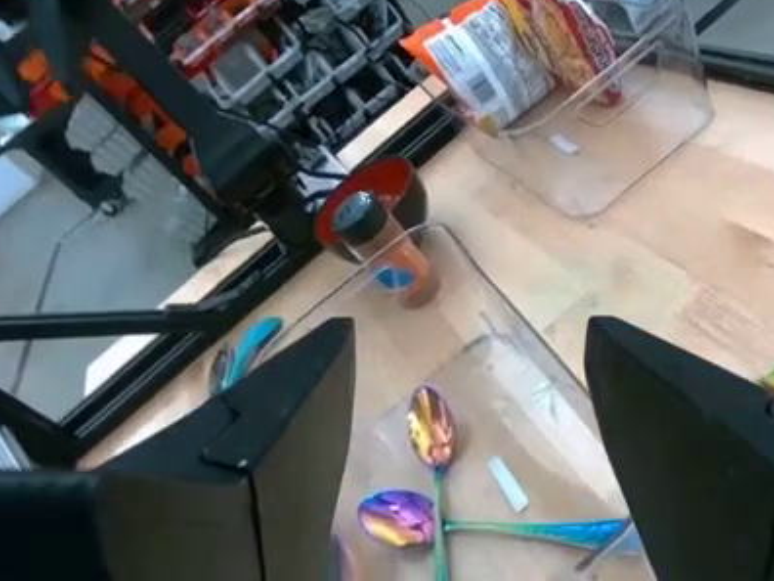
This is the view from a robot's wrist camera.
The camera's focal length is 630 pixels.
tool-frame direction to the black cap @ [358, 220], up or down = down
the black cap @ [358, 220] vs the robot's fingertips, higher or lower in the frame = higher
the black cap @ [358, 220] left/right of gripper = left
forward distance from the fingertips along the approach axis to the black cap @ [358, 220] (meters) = 0.373
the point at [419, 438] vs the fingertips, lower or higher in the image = lower
